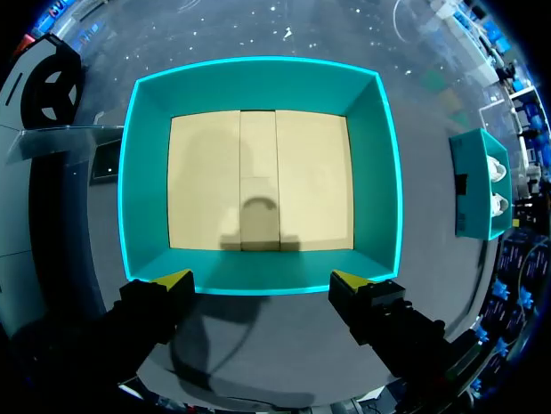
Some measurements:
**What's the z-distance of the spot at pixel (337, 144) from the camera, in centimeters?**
33.7

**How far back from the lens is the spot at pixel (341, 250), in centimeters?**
32.7

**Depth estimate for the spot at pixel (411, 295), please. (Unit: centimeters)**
36.4

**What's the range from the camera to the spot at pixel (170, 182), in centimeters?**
31.8

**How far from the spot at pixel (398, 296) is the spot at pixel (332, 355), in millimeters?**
452

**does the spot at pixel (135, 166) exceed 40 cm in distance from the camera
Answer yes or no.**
no

